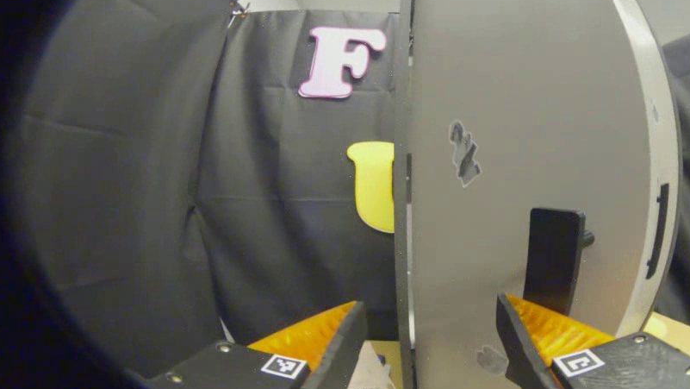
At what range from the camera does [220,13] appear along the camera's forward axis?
0.77 meters

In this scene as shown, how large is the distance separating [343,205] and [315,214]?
0.09 meters

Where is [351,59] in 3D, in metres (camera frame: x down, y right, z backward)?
(-0.515, -0.002, -0.837)

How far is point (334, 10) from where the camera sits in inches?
33.46

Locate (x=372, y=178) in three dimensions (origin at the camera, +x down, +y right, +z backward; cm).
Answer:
(-5.5, 8.1, -81.4)

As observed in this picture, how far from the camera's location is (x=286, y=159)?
82.4 centimetres

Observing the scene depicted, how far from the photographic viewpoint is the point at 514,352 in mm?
82

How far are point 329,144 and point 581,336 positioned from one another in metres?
0.82

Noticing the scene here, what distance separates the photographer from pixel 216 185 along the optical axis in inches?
31.53

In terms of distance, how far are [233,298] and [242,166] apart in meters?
0.47

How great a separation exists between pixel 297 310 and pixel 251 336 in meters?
0.23

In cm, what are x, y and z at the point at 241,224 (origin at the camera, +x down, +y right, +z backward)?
(10.9, -32.2, -80.4)

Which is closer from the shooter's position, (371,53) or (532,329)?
(532,329)

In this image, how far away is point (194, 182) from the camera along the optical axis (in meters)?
0.77

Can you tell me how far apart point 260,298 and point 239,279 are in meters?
0.10

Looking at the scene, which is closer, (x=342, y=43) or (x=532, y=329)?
(x=532, y=329)

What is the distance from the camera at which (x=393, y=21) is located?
848 mm

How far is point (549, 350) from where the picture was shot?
0.07 m

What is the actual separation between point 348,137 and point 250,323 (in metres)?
0.77

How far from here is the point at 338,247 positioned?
2.700 ft
